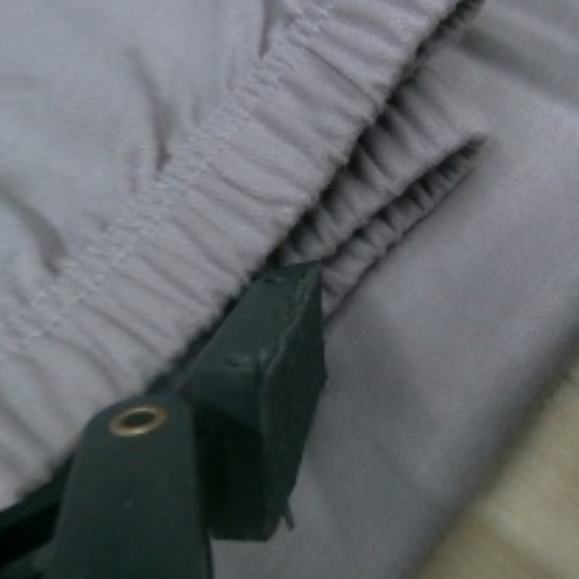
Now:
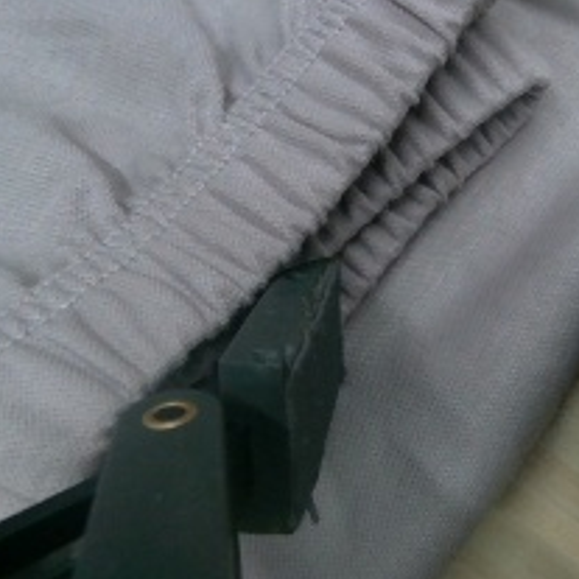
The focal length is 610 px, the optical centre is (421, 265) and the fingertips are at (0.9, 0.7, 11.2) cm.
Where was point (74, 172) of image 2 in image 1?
[3, 233]
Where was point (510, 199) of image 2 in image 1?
[449, 252]
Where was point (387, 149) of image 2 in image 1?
[319, 207]
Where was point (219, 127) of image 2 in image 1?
[151, 186]
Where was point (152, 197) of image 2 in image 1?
[81, 258]
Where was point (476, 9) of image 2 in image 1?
[406, 69]
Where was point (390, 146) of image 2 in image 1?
[322, 204]
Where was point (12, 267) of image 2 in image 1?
out of view
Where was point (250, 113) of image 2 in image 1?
[182, 172]
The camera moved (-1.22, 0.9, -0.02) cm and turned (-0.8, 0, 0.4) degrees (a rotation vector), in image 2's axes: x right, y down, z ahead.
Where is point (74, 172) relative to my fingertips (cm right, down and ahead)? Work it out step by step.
In image 1: (3, 233)
Lens distortion: small
Without the rotation = (3, 233) rotated by (0.8, 0, -0.4) degrees = (2, 227)
Parallax in x = 2 - 74 = -72 px
Pixels from centre = 2 - 421 = -419 px
Depth = (focal length · move right - pixels from centre · move ahead) / parallax = (610 · (-1.22) - (-419) · (-0.02)) / (-72) = (-744.2 - 8.38) / (-72) = -752.58 / (-72) = 10.5 cm
Right of the camera = (x - centre x) · depth / focal length = (74 - 421) · 10.5 / 610 = -6.0 cm
Down from the camera = (y - centre y) · depth / focal length = (172 - 265) · 10.5 / 610 = -1.6 cm
Offset = (right, down, depth) - fingertips = (-6.0, -1.6, 10.5) - (0.9, 0.7, 11.2) = (-6.9, -2.3, -0.7) cm
Would the fingertips close on that exact spot? no
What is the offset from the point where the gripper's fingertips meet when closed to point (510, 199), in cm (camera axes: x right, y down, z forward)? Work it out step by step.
In image 1: (449, 252)
Lens distortion: small
Without the rotation = (449, 252) rotated by (0.8, 0, -0.4) degrees = (449, 243)
Parallax in x = 449 - 510 = -61 px
Pixels from centre = 449 - 421 = 28 px
Depth = (focal length · move right - pixels from centre · move ahead) / parallax = (610 · (-1.22) - 28 · (-0.02)) / (-61) = (-744.2 - (-0.56)) / (-61) = -743.64 / (-61) = 12.2 cm
Right of the camera = (x - centre x) · depth / focal length = (510 - 421) · 12.2 / 610 = 1.8 cm
Down from the camera = (y - centre y) · depth / focal length = (199 - 265) · 12.2 / 610 = -1.3 cm
Offset = (right, down, depth) - fingertips = (1.8, -1.3, 12.2) - (0.9, 0.7, 11.2) = (0.9, -2.0, 1.0) cm
Would the fingertips close on that exact spot? no
